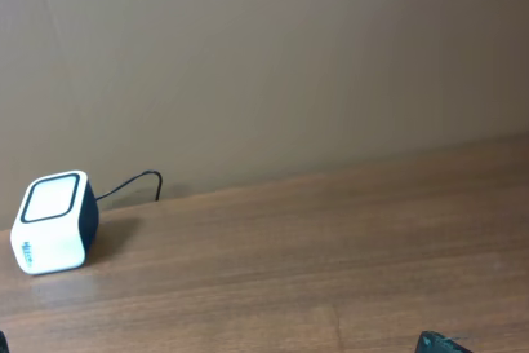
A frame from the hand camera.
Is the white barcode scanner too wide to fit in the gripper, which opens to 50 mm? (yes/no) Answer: yes
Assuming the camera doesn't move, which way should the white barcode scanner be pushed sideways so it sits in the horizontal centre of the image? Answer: right
